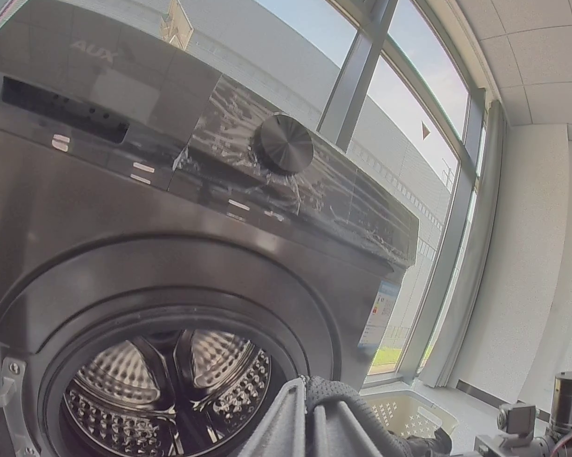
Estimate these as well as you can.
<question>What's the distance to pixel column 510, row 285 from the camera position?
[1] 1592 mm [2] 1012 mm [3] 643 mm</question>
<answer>[1]</answer>
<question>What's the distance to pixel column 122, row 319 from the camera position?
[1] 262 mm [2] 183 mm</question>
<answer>[2]</answer>
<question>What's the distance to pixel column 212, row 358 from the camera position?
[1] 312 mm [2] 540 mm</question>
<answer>[2]</answer>
